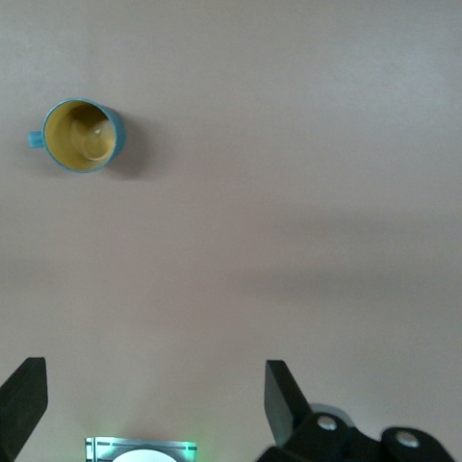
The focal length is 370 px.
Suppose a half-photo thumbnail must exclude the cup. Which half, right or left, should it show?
Right.

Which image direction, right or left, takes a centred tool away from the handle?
Right.

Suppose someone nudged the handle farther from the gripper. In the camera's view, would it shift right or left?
Left.

